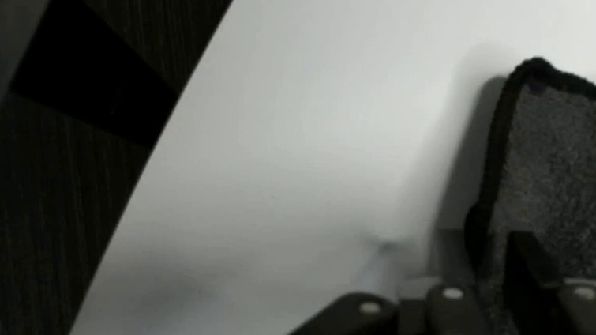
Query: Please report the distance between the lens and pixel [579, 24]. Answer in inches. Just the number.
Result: 7.8
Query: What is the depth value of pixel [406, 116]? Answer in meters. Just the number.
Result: 0.194
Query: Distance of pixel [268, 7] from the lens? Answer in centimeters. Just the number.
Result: 19.6
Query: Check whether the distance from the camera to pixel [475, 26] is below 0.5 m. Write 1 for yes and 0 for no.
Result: 1
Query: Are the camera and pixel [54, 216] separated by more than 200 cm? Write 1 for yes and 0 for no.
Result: 0
